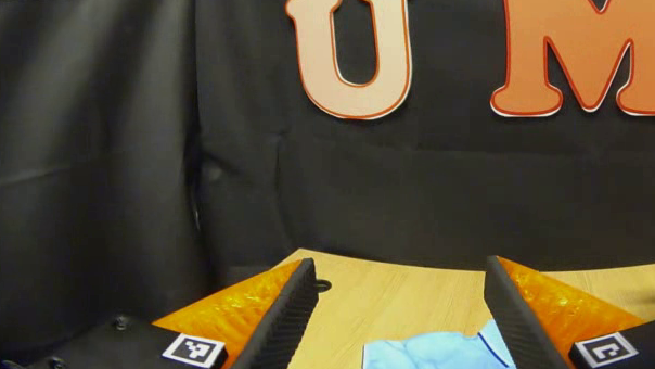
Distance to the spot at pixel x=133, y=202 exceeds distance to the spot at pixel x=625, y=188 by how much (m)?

0.295 meters

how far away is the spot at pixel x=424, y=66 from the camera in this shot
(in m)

0.551 meters

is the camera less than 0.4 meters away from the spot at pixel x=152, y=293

Nope

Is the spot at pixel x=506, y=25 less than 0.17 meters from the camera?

Nope

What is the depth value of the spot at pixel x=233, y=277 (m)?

0.896 meters

